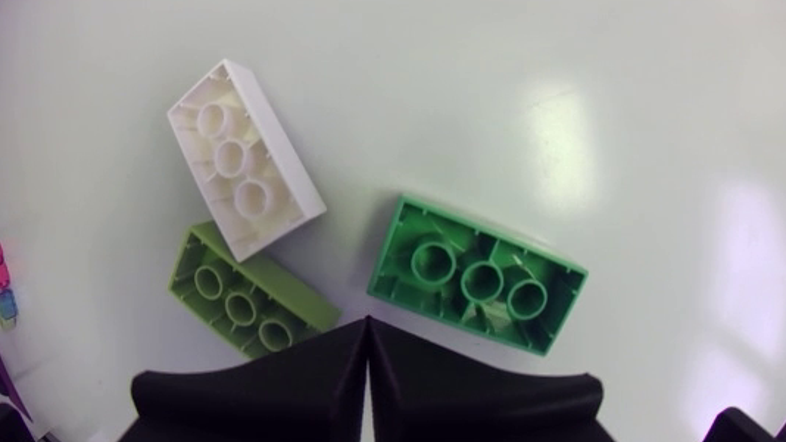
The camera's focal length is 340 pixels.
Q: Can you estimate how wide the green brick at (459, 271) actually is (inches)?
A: I'd say 1.3 inches.
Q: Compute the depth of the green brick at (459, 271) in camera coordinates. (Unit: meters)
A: Roughly 0.107 meters.
